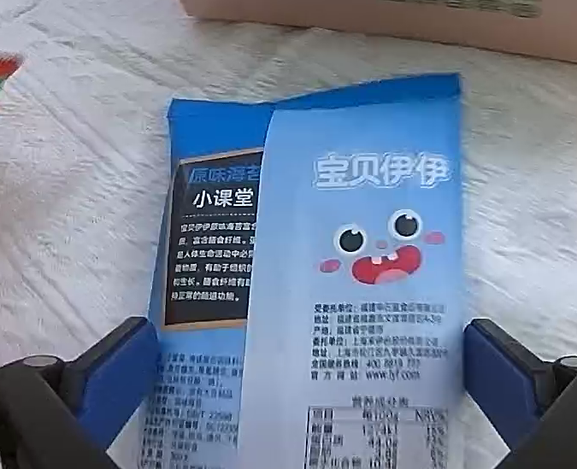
Let me know the depth of the surface at (51,430). (in inches) Digits only. 2.9
What's the camera's distance to the surface at (238,460)? (in inches) Digits only. 6.2
Less than 10 in from the camera: is that where the surface at (249,190) is? Reply YES or NO. YES
Can you tell if the surface at (438,107) is more than 10 in away from the camera? Reply YES or NO. NO
Could you estimate how far the surface at (328,467) is from the camera? (in inches) Digits only. 6.0
quick q: the surface at (305,249) under 5 in from the cam? Reply YES or NO. NO
What distance is the surface at (476,464) from the camera at? (in inches) Digits only. 6.0
